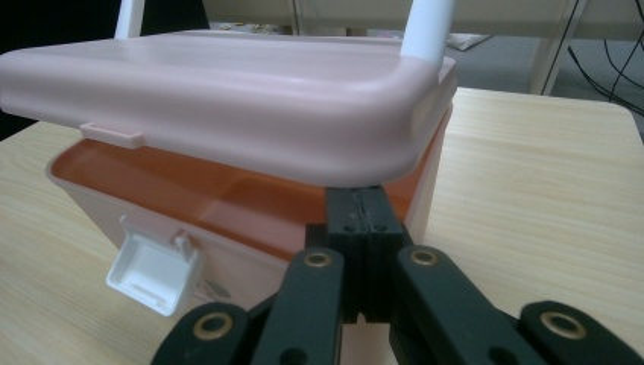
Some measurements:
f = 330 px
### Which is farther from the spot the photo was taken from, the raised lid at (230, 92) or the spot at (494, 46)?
spot at (494, 46)

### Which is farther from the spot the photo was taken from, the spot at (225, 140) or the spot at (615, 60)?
spot at (615, 60)

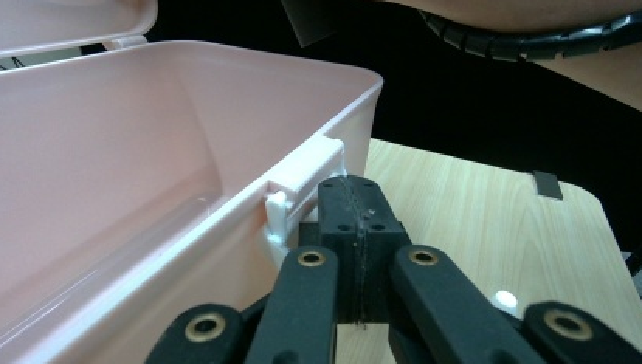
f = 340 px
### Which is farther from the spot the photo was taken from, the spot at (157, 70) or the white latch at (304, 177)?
spot at (157, 70)

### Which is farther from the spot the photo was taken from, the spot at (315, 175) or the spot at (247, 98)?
spot at (247, 98)

